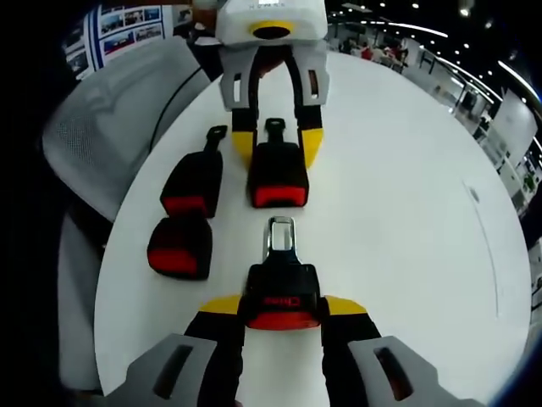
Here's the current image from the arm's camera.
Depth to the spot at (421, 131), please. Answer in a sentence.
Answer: I'd say 30.7 centimeters.
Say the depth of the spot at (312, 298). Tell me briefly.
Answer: Approximately 10.2 centimeters.
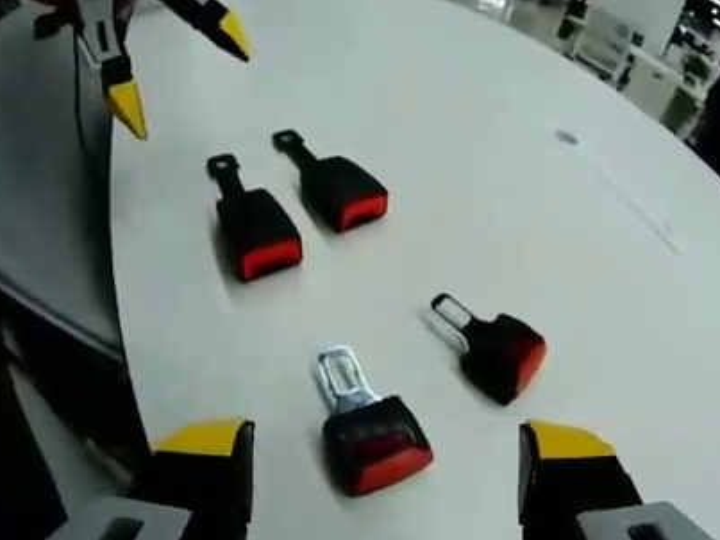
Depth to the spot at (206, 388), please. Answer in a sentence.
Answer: I'd say 21.4 centimeters.
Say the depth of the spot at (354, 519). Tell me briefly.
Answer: Approximately 17.8 centimeters.
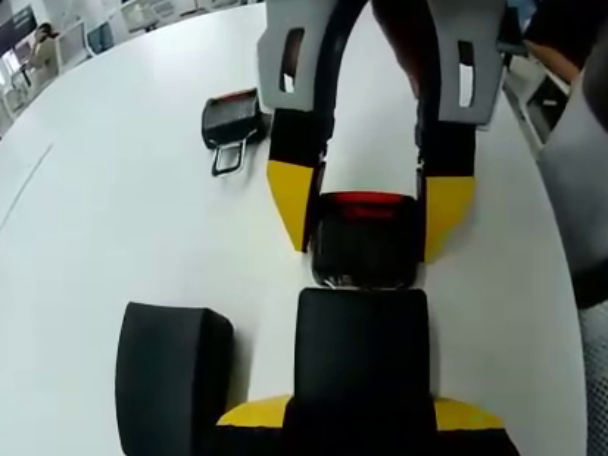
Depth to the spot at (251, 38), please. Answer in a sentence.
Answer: I'd say 37.1 centimeters.
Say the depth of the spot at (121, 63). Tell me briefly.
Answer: Approximately 45.6 centimeters.
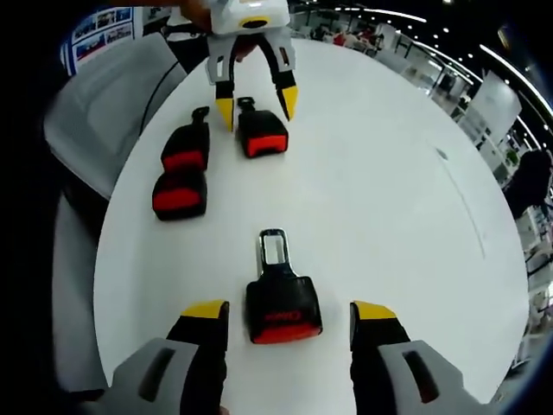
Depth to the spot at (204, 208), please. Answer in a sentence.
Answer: I'd say 15.7 centimeters.
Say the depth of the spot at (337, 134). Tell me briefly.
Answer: Approximately 25.1 centimeters.
